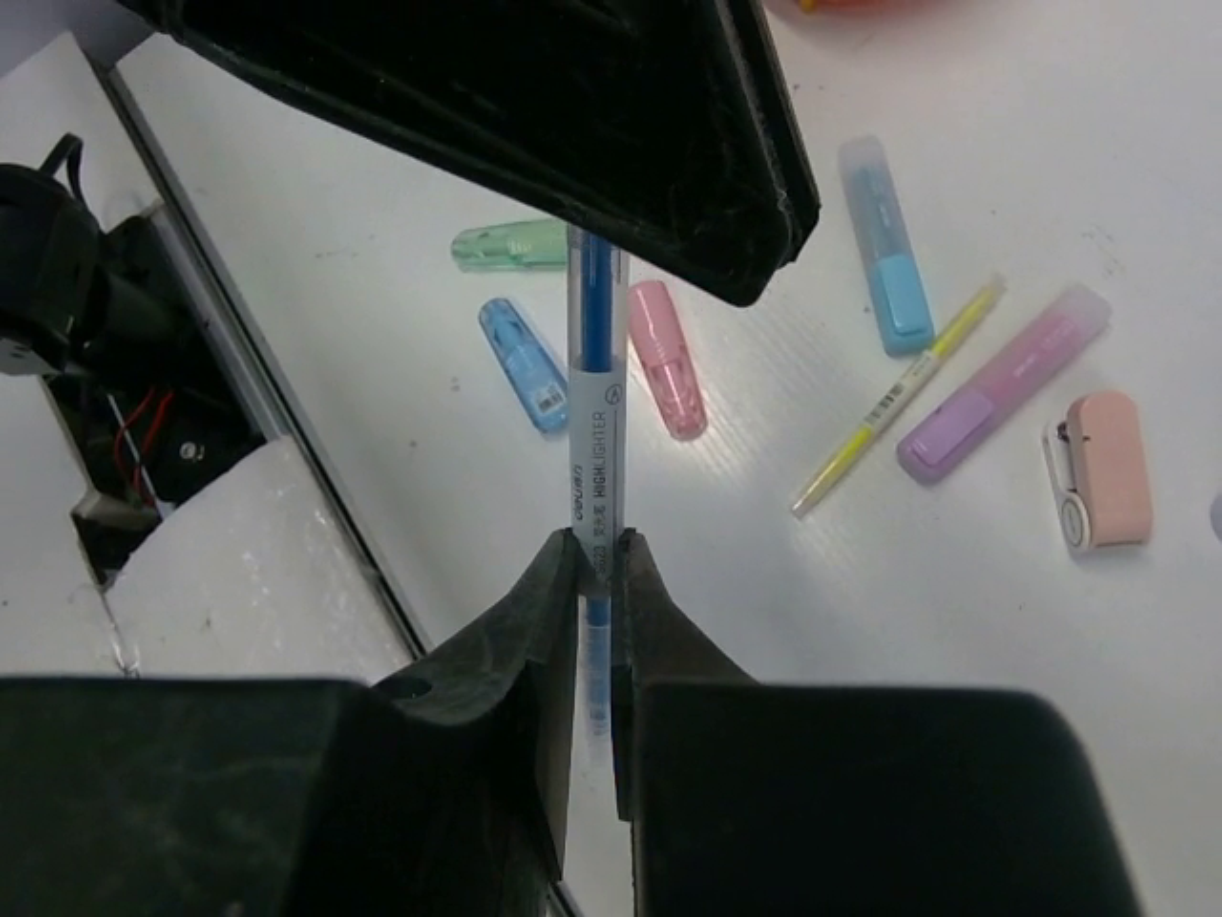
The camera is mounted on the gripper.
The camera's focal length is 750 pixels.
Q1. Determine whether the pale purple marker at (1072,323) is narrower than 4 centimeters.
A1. Yes.

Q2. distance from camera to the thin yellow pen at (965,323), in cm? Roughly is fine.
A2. 36

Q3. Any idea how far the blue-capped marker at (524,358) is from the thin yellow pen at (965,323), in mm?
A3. 222

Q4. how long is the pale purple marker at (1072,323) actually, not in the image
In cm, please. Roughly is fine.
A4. 12

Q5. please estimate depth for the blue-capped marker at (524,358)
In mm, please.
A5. 398

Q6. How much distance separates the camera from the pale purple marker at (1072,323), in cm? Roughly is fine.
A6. 34

